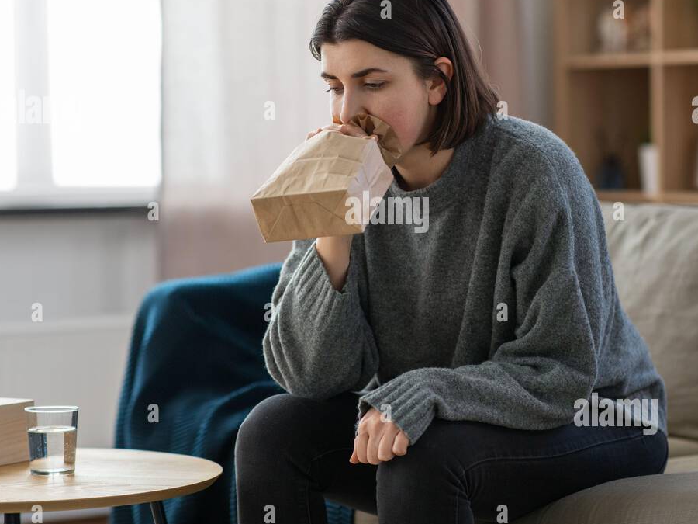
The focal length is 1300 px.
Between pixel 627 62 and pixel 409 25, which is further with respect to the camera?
pixel 627 62

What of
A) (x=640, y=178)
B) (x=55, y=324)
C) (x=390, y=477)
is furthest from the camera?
(x=640, y=178)

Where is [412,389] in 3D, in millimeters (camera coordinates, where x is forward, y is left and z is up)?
(1548, -76, -152)

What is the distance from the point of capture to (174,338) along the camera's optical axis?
2346 mm

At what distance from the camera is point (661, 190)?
11.5 ft

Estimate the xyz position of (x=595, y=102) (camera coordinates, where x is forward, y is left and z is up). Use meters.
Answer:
(3.79, -0.72, 0.47)

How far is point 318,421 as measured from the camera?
171 cm

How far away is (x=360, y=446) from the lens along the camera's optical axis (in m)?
1.54

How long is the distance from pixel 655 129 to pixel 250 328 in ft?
5.11

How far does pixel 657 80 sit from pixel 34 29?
5.35 ft

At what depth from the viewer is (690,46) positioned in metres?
3.54

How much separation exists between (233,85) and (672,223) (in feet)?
4.29

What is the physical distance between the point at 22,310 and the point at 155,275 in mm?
334

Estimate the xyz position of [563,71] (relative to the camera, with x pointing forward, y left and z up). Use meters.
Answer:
(3.70, -0.62, 0.55)

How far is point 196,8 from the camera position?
318 cm

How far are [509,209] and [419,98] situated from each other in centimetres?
19

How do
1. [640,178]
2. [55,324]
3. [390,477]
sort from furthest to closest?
[640,178], [55,324], [390,477]

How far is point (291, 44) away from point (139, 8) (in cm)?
39

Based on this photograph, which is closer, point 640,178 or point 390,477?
point 390,477

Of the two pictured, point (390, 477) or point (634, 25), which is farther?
point (634, 25)

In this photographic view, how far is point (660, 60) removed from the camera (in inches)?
136

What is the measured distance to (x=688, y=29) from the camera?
353cm

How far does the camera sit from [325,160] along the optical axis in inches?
61.2
